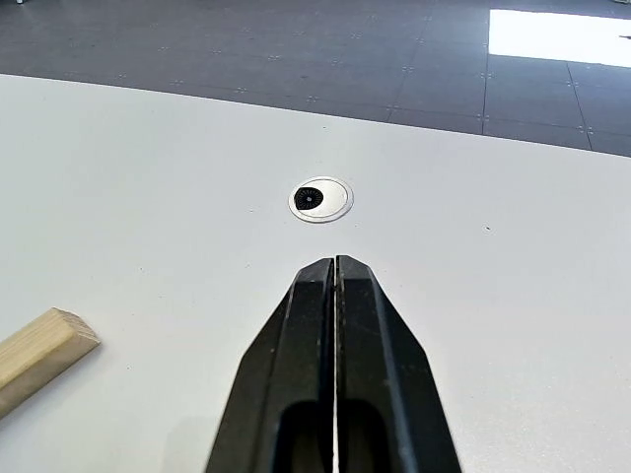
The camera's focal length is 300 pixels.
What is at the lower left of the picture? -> It is a light-colored wooden bar, partly cut off by the edge of the picture.
When you look at this photo, can you tell me which of the two, the spot at [194, 242] or the spot at [527, 373], is positioned farther away from the camera that took it? -> The spot at [194, 242], it's more distant.
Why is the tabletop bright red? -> The tabletop isn't red; it is white.
Which one's further back, the spot at [274, 141] or the spot at [226, 103]? -> The spot at [226, 103] is the farther one.
Distance of the round metal grommet at [321, 197] from the lens? (in cm) -> Looks like 27.9 cm.
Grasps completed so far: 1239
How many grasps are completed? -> 1239 grasps
How far does the camera sit from the spot at [11, 259]? (in cm) -> 25.7 cm or so.
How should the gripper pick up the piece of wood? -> Line the jaws up across its narrow width, close them on opposite sides, and lift it gently.
